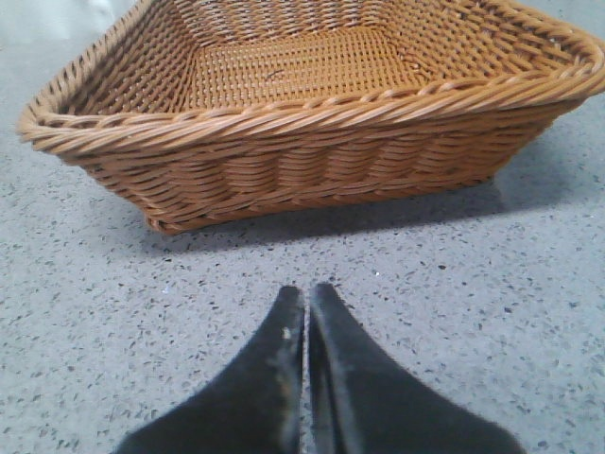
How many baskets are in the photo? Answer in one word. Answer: One
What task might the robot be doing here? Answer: Possibly placing something in the basket.
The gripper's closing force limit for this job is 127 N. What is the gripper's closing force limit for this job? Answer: The closing force limit is 127 N.
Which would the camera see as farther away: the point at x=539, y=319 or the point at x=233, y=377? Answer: The point at x=539, y=319 is the farther one.
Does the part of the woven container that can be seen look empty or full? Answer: It looks empty.
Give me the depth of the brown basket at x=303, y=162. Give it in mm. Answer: Looks like 188 millimetres.
